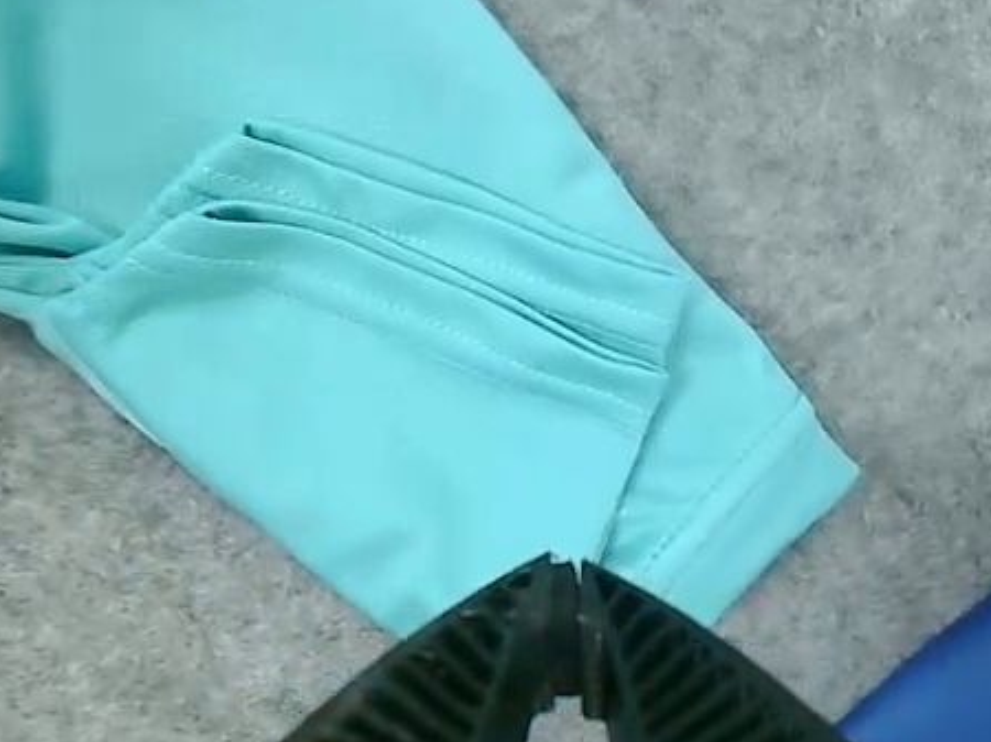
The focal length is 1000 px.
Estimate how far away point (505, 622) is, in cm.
11.9
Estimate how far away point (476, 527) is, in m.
0.241
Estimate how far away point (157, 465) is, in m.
0.238
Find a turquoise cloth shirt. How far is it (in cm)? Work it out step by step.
Position in the image: (269, 181)
Opposite edges: (198, 477), (521, 54)
Span in pixels = √((521 - 198)² + (477 - 54)²) = 532 px
Actual span ≈ 12.2 cm
Distance from the camera = focal length × actual span / span in pixels = 1000 × 12.2 / 532 = 22.9 cm
